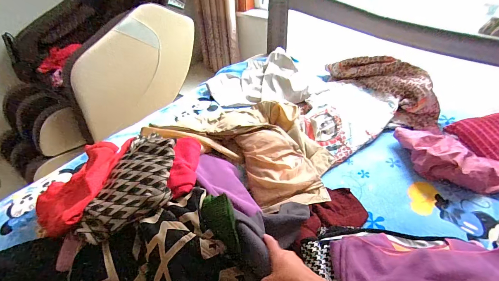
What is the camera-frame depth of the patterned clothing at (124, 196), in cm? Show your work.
Opposite edges: (171, 138), (96, 244)
Physical size across the line of sight ≈ 32.6 cm
Apparent size = √((171 - 96)² + (244 - 138)²) = 130 px
Focal length ≈ 270 px
Depth = focal length · physical size / apparent size = 270 · 32.6 / 130 = 67.7 cm
